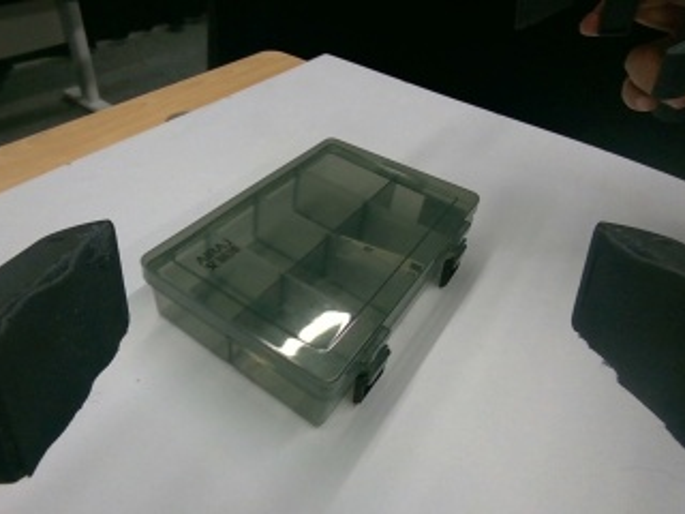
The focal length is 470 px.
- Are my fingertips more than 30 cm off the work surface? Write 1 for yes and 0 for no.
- 0
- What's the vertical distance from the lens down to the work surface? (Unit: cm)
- 23.5 cm
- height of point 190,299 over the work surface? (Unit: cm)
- 4.2 cm
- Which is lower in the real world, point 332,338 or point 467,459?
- Point 467,459
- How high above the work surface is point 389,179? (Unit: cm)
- 4.1 cm
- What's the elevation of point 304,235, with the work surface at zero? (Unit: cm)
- 3.2 cm
